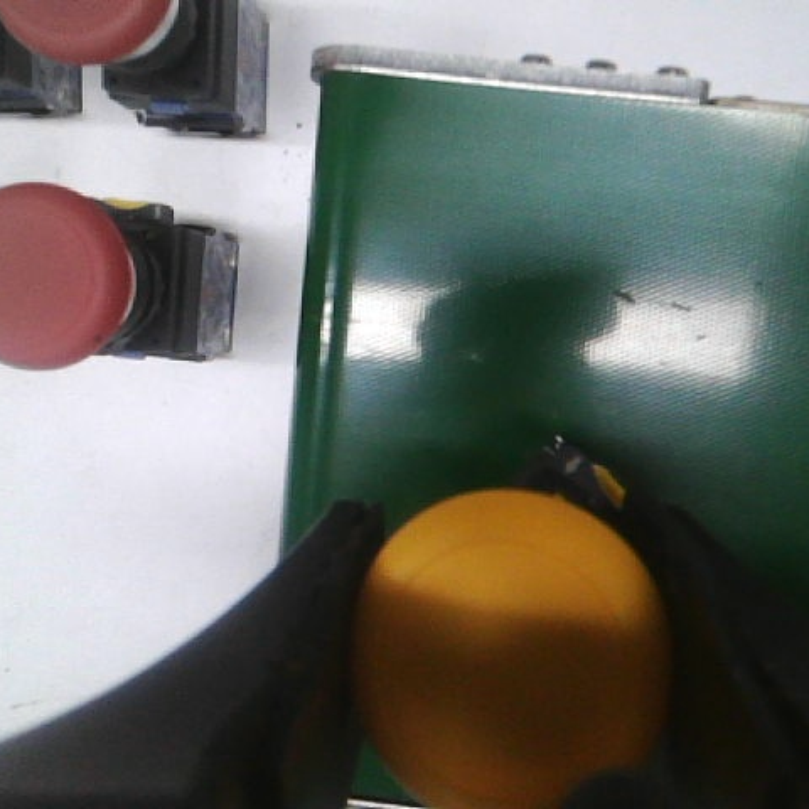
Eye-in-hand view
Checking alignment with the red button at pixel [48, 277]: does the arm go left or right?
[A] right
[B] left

B

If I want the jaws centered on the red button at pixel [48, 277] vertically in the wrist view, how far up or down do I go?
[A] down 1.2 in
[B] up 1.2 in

B

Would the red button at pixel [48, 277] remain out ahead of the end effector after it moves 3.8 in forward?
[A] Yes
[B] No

B

